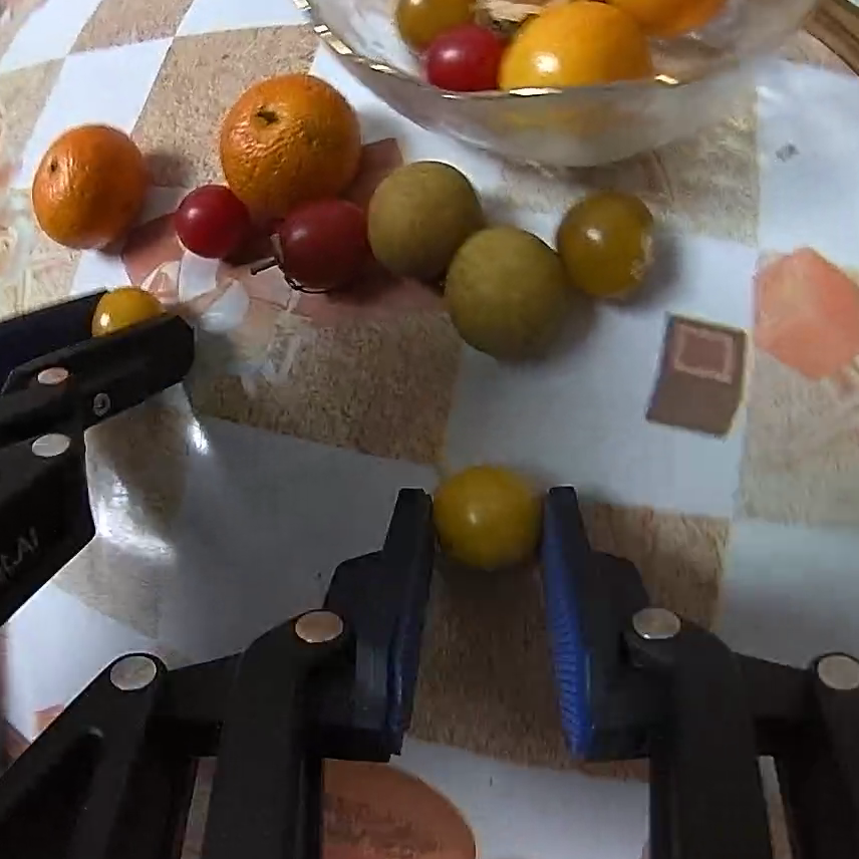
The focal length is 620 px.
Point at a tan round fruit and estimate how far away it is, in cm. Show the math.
Location: (427, 205)
Endpoints: (383, 265), (458, 171)
Span in pixels = √((458 − 383)² + (265 − 171)²) = 120 px
True span ≈ 2.7 cm
Distance from the camera = focal length × true span ÷ span in pixels = 620 × 2.7 ÷ 120 = 13.9 cm
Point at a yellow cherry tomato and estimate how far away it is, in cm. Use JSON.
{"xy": [126, 305], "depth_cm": 14.0}
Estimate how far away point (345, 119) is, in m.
0.140
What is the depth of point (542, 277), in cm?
12.2
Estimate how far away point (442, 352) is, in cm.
14.4
